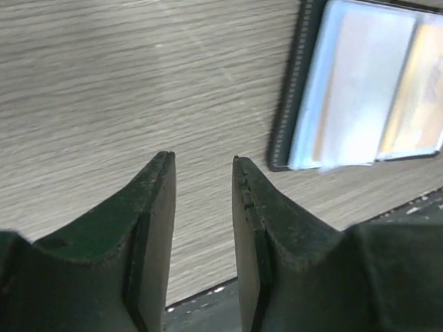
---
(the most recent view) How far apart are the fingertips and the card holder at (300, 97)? 10.5cm
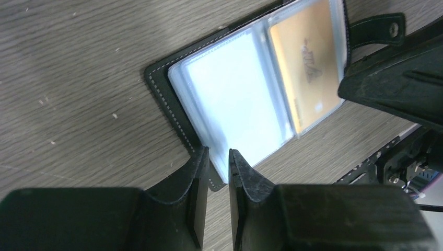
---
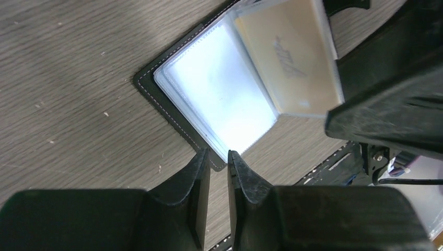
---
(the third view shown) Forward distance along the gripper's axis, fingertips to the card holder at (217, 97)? 3.8cm
